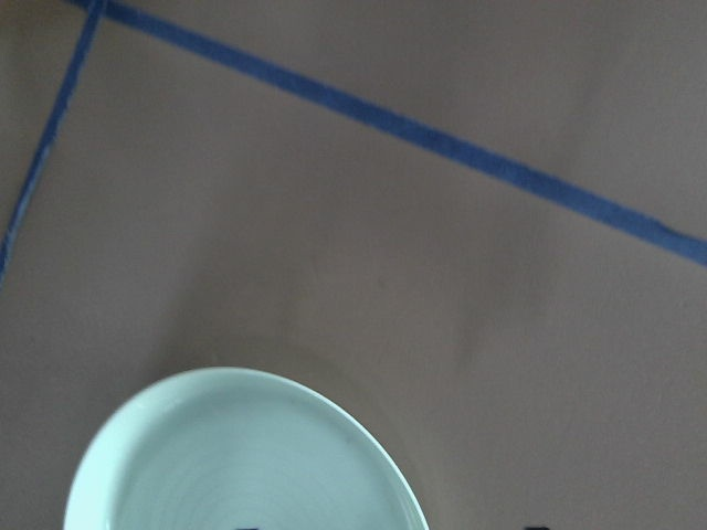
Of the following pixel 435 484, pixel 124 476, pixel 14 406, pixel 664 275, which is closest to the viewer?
pixel 664 275

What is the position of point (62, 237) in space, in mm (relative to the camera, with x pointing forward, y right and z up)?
(283, -161, 16)

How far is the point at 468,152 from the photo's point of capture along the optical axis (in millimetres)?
230

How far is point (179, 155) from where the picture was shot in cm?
26.6

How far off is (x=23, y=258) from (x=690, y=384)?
33.8 centimetres

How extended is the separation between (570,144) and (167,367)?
0.729 ft

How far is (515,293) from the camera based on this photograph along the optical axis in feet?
0.734

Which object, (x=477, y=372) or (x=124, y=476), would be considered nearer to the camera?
(x=477, y=372)

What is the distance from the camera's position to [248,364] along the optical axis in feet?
0.837

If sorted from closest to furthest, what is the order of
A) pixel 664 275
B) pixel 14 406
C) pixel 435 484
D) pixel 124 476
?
1. pixel 664 275
2. pixel 435 484
3. pixel 124 476
4. pixel 14 406

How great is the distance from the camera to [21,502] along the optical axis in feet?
0.949

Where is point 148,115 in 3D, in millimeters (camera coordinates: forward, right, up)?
(271, -108, 80)

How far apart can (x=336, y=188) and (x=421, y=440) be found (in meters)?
0.123

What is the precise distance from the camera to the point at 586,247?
217 mm

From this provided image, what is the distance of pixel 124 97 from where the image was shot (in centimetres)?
27.5

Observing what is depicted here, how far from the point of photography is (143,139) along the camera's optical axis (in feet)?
0.891

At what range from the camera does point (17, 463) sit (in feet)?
0.951

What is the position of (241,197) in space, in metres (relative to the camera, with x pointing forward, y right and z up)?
(0.257, -0.056, 0.035)

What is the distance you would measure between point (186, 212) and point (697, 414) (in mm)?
249

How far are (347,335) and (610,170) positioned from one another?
13.6cm

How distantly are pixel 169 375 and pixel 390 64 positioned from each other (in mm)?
191

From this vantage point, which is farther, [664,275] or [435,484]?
[435,484]
